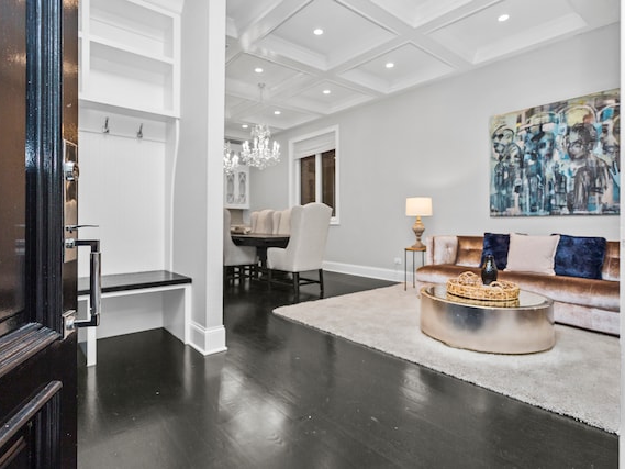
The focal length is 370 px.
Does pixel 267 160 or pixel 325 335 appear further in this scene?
pixel 267 160

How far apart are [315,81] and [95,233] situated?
12.0ft

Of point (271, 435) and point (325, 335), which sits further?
point (325, 335)

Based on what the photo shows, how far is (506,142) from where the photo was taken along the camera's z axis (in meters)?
4.32

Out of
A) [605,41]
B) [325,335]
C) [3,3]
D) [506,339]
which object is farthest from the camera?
[605,41]

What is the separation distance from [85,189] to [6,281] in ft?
8.70

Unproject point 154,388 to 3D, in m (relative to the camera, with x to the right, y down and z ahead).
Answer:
(-0.86, 0.83, 2.00)

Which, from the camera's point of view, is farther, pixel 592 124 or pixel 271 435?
pixel 592 124

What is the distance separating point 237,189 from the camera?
8.33 m

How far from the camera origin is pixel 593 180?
3.67 meters

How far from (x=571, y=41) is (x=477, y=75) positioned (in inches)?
40.6

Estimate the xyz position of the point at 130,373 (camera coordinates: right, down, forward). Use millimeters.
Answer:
(-1077, 824, 2181)

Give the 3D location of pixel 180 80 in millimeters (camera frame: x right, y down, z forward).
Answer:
(-1015, -1186, 2838)

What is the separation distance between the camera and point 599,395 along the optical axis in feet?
6.00

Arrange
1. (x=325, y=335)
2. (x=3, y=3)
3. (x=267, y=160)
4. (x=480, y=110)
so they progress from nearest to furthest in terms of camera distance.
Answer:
1. (x=3, y=3)
2. (x=325, y=335)
3. (x=480, y=110)
4. (x=267, y=160)

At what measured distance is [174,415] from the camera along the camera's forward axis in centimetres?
172

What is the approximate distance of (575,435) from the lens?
1.53 m

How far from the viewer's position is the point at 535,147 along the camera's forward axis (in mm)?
4083

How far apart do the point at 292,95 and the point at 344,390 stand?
4.78 meters

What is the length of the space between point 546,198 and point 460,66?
1952mm

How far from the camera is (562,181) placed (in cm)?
388

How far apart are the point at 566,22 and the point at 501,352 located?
353cm

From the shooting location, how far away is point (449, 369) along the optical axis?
217 cm
